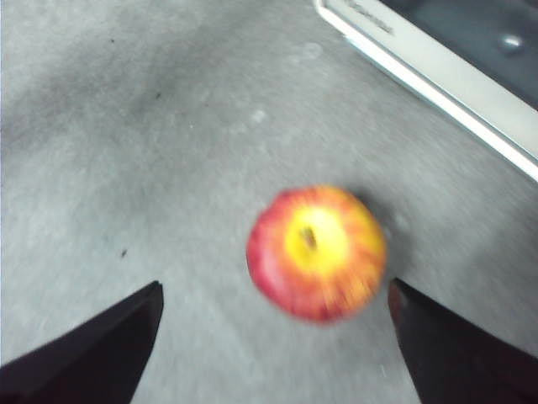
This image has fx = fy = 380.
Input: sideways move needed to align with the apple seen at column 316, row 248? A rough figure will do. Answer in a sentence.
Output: Seen from the wrist camera, the apple seen at column 316, row 248 is offset from the fingertips by 2 centimeters right.
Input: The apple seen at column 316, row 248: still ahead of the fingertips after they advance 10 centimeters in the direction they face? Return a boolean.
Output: False
